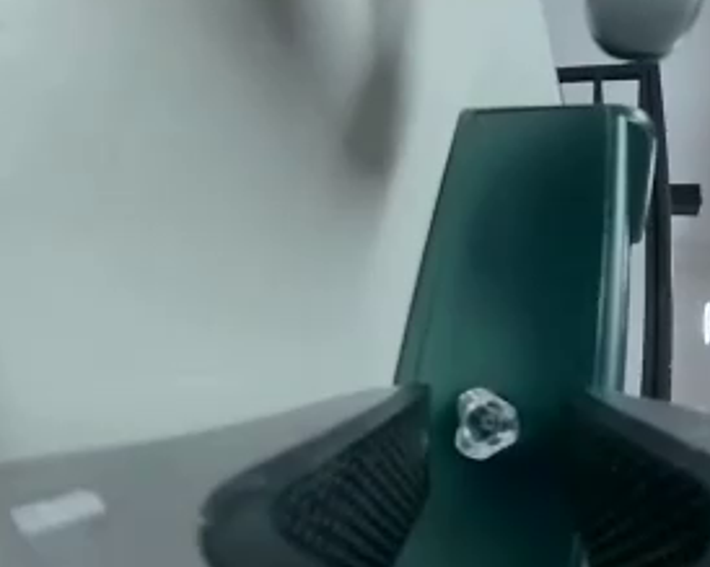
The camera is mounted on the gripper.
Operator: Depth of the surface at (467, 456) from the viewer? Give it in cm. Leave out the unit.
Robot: 11.0
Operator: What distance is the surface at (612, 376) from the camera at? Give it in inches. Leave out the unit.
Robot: 3.8
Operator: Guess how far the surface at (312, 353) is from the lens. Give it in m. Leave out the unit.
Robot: 0.105
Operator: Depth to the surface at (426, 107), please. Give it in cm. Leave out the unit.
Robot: 13.6
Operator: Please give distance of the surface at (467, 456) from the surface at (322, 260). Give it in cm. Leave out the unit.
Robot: 6.9
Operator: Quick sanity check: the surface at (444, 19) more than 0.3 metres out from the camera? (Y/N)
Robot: N
